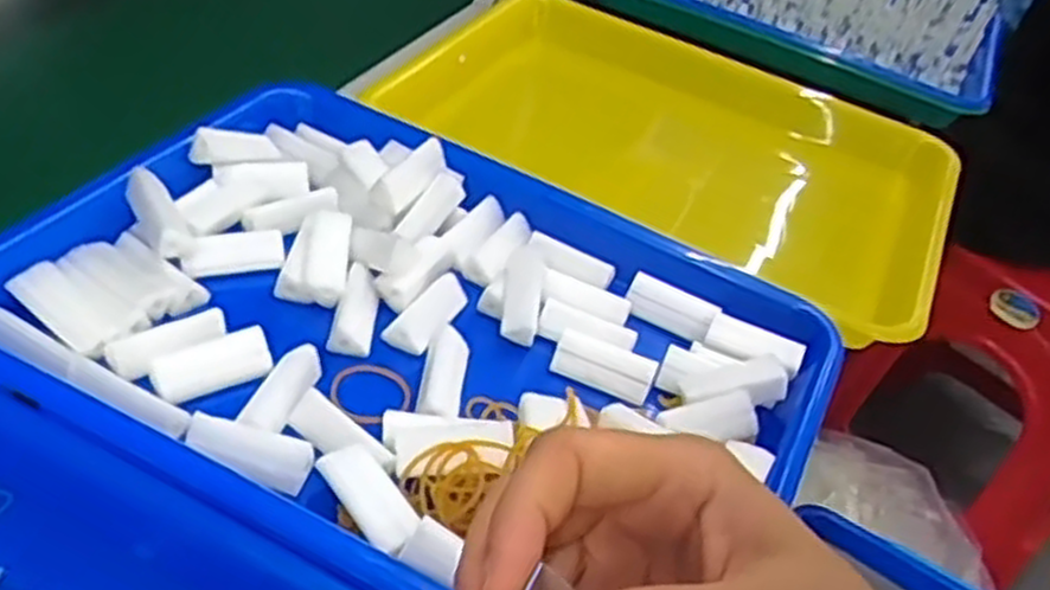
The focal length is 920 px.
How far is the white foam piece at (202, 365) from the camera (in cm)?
37.5
